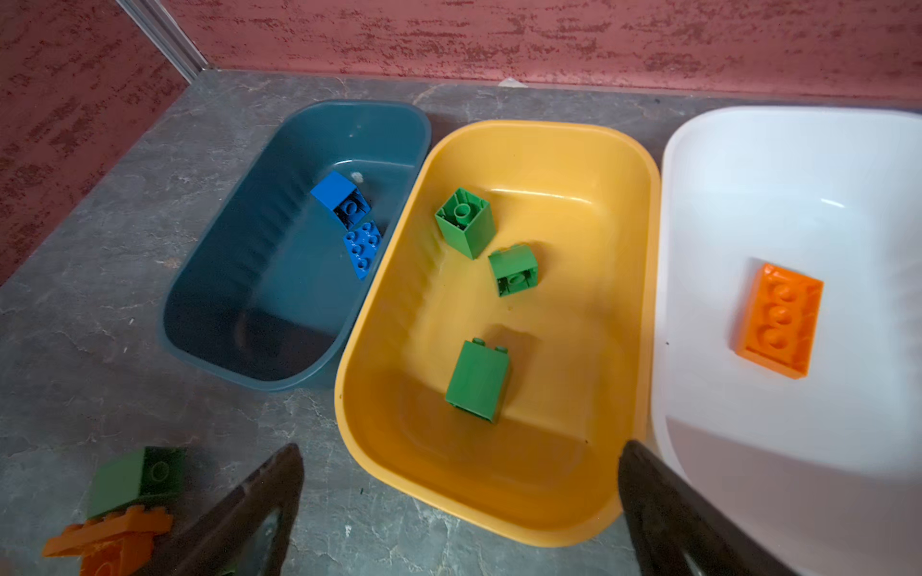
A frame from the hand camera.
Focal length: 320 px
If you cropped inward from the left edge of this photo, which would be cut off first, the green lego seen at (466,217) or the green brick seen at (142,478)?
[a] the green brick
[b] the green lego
[a]
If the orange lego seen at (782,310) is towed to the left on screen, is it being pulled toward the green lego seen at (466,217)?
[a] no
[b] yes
[b]
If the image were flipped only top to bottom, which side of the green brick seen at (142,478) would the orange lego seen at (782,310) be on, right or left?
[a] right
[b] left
[a]
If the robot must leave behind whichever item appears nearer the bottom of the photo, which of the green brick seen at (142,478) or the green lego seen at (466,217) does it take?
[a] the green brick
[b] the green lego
[b]
